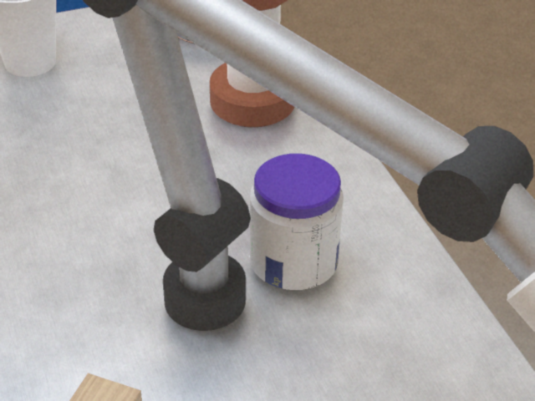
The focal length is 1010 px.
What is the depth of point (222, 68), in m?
1.15
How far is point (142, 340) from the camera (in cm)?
88.4
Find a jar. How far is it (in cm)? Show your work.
Location: (295, 221)
Endpoints: (296, 153), (296, 289)
Size in the image = 289 - 153 = 136 px
True size ≈ 12.4 cm
Distance = focal length · true size / size in the image = 1010 · 12.4 / 136 = 92.1 cm
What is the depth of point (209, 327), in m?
0.89
